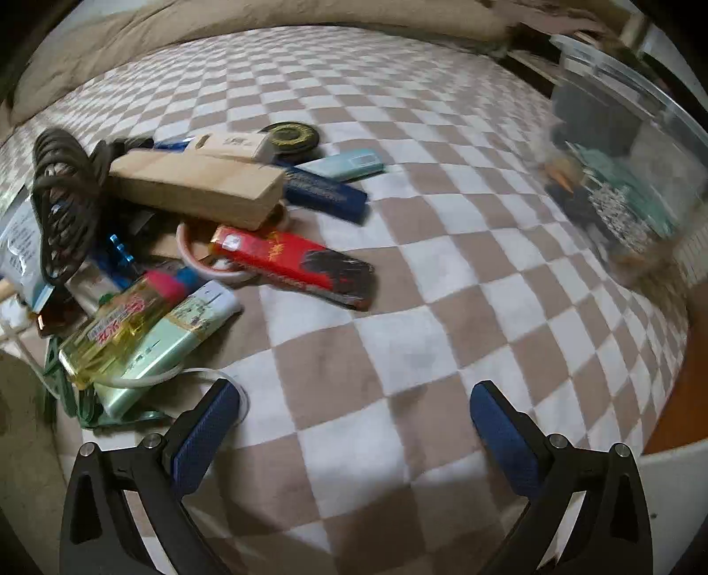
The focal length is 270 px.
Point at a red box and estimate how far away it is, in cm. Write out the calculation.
Pixel: (292, 261)
Edges: (286, 283), (304, 238)
Apparent size = sqrt((304 - 286)^2 + (283 - 238)^2) = 48 px
Real size ≈ 2.4 cm
Depth = focal length * real size / apparent size = 270 * 2.4 / 48 = 13.5 cm
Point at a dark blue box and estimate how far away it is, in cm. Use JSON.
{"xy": [327, 193], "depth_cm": 15.5}
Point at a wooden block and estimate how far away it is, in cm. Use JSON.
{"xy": [195, 186], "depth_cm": 11.0}
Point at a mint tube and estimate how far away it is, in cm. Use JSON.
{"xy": [176, 336], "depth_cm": 10.1}
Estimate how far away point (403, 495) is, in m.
0.094
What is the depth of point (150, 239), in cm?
12.1
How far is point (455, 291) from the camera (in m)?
0.149
